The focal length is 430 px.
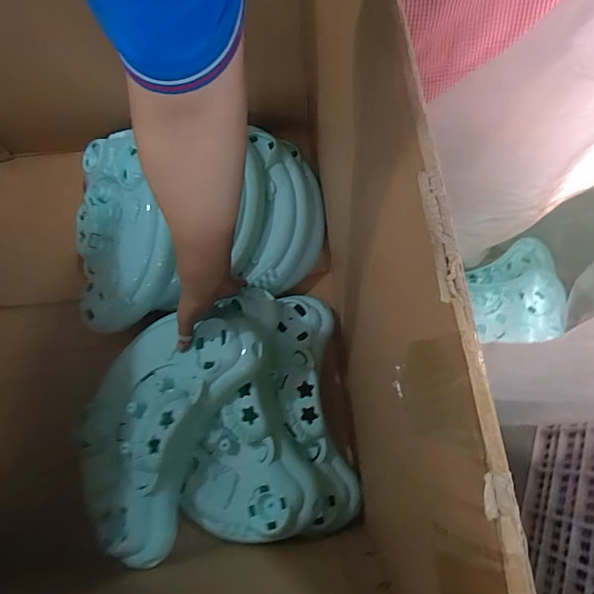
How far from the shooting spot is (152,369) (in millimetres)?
583

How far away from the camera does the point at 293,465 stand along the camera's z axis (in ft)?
1.799

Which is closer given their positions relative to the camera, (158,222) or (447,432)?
(447,432)

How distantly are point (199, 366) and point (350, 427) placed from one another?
0.236 metres

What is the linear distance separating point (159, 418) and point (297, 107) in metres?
0.543

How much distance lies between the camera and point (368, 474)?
572mm

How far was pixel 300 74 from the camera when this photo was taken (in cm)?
70.3

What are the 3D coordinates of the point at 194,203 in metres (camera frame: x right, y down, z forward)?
(-0.088, -0.081, 0.371)

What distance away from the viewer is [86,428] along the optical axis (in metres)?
0.590

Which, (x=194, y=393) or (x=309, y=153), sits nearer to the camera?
(x=194, y=393)

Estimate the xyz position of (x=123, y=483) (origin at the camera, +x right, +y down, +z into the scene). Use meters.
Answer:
(-0.218, 0.234, 0.542)

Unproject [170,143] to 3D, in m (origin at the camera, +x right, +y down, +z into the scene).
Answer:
(-0.094, -0.115, 0.321)

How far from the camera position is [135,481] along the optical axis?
0.529 meters

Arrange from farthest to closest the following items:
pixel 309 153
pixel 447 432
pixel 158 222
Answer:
pixel 309 153
pixel 158 222
pixel 447 432

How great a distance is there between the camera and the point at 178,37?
0.234 m

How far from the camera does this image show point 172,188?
1.180 feet

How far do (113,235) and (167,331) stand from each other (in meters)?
0.167

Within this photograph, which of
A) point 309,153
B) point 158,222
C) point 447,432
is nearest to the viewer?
point 447,432

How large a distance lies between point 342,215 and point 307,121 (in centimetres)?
21.4

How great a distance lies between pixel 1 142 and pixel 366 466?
805 mm

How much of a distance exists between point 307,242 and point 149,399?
32.7cm

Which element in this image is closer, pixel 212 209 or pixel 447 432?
pixel 447 432

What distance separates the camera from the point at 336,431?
0.627m
